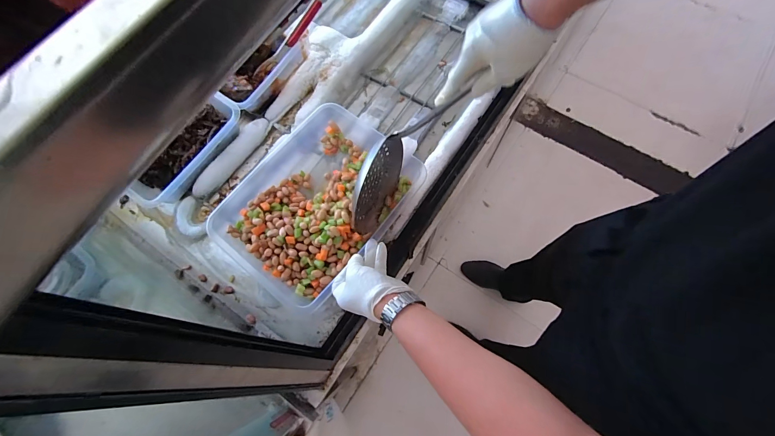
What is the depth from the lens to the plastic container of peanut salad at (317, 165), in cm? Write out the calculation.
Edge pixels: (413, 139), (287, 309)
Real size across the view: about 39.0 cm
Apparent size = sqrt((413 - 287)^2 + (309 - 139)^2) = 212 px
Focal length: about 330 px
Depth = focal length * real size / apparent size = 330 * 39.0 / 212 = 60.7 cm
